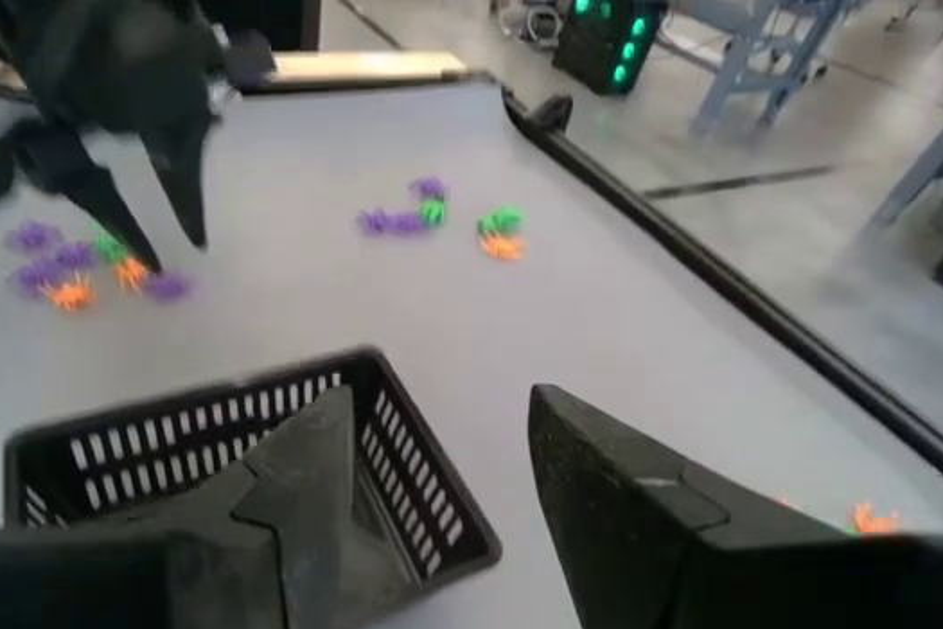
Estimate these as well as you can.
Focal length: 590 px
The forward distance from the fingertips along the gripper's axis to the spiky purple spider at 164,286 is 23.3 cm.
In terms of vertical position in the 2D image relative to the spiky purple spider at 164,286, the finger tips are further down.
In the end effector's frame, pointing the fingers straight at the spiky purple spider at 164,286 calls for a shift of 14.4 cm to the left and 4.5 cm down.
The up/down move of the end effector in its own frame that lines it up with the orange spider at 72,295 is 4.5 cm down.
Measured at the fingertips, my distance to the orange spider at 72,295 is 29.0 cm.
